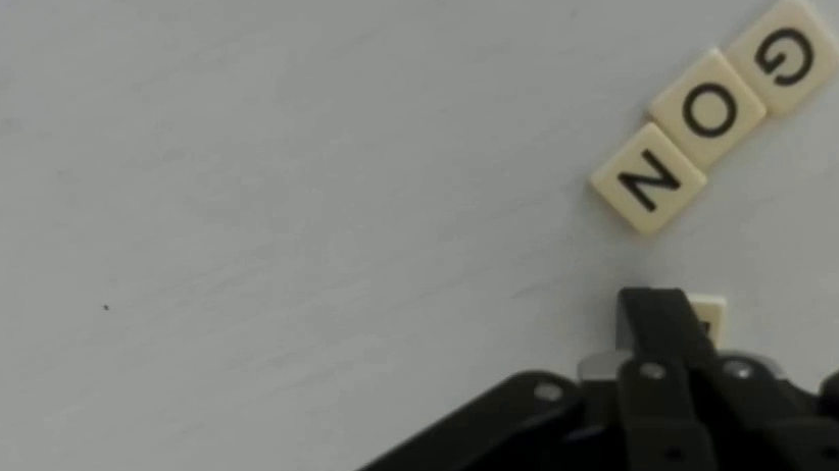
Teleop here, how wide is the tile at (x=787, y=54) so I can set the jaws? Report lengths in cm. Leave out the unit.
1.9

